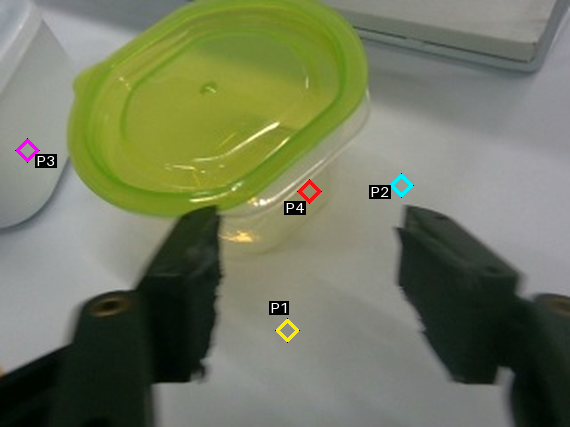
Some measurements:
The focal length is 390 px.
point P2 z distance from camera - 169 mm.
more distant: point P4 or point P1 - Point P4.
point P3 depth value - 191 mm.
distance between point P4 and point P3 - 143 mm.
